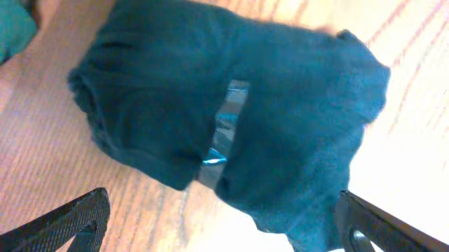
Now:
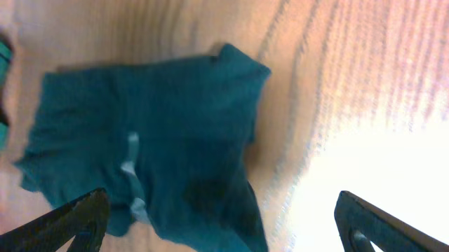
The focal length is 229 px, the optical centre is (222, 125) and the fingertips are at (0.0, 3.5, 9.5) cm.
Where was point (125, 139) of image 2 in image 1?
[227, 86]
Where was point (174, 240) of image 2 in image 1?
[242, 209]
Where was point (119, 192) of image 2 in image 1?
[198, 140]
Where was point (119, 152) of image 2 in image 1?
[215, 97]
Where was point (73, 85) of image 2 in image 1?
[171, 10]
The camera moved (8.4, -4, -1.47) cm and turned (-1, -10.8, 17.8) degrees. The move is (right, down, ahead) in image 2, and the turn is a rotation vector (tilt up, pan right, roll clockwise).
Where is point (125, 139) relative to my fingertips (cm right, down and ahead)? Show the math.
Same point in image 1: (227, 86)
Lens distortion: small
With the camera's turn undone = (227, 86) rotated by (1, 10.8, -17.8) degrees = (257, 75)
Shift in x = 257 - 125 = 132 px
Pixels from centre = 257 - 222 = 35 px
Depth = (focal length * move right - pixels from centre * move ahead) / shift = (229 * 8.4 - 35 * (-1.47)) / 132 = (1923.6 - (-51.45)) / 132 = 1975.05 / 132 = 15.0 cm
Right of the camera = (x - centre x) * depth / focal length = (125 - 222) * 15.0 / 229 = -6.4 cm
Down from the camera = (y - centre y) * depth / focal length = (139 - 125) * 15.0 / 229 = 0.9 cm
From the fingertips = (right, down, depth) - fingertips = (-6.4, 0.9, 15.0) - (0.0, 3.5, 9.5) = (-6.4, -2.6, 5.5) cm
Between the fingers? no
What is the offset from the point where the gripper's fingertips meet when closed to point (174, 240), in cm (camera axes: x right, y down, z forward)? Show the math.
Same point in image 1: (242, 209)
Lens distortion: small
With the camera's turn undone = (242, 209) rotated by (1, 10.8, -17.8) degrees = (311, 191)
Shift in x = 311 - 174 = 137 px
Pixels from centre = 311 - 222 = 89 px
Depth = (focal length * move right - pixels from centre * move ahead) / shift = (229 * 8.4 - 89 * (-1.47)) / 137 = (1923.6 - (-130.83)) / 137 = 2054.43 / 137 = 15.0 cm
Right of the camera ≈ -3.2 cm
Down from the camera ≈ 7.7 cm
From the fingertips = (right, down, depth) - fingertips = (-3.2, 7.7, 15.0) - (0.0, 3.5, 9.5) = (-3.2, 4.2, 5.5) cm
Between the fingers? no
